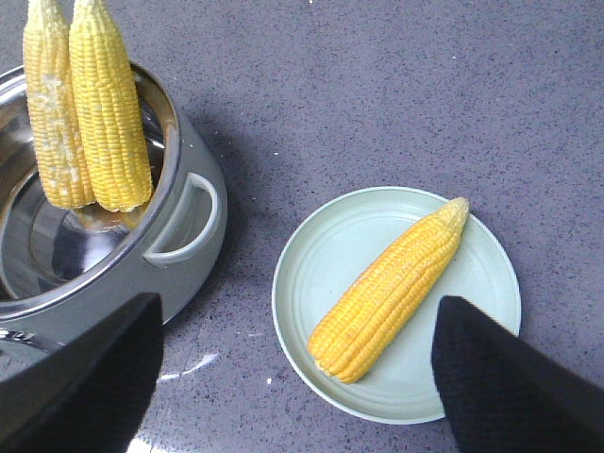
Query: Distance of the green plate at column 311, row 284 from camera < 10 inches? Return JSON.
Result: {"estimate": false}
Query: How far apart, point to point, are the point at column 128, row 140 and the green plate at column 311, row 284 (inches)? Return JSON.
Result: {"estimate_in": 7.7}
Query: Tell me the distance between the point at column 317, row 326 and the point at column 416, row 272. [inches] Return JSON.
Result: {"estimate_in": 3.4}
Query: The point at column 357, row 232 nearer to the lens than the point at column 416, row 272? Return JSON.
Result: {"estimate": false}
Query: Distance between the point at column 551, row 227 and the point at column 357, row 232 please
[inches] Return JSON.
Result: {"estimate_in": 6.6}
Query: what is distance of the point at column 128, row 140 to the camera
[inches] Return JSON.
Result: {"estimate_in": 15.0}
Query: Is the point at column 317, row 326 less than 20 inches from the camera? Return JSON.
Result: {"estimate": true}
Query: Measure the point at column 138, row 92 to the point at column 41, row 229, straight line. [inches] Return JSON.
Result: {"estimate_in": 6.8}
